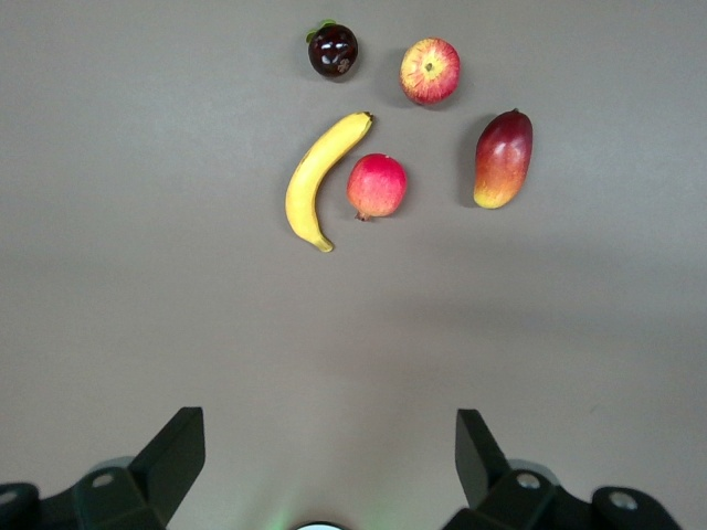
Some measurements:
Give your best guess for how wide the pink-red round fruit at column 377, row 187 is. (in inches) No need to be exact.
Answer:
3 in
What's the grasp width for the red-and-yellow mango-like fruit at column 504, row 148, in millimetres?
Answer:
65 mm
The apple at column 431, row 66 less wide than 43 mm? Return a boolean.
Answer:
False
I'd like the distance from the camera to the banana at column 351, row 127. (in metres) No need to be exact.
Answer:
0.54 m
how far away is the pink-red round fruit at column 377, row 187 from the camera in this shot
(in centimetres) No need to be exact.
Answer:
52 cm
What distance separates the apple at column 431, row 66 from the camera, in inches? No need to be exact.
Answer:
19 in
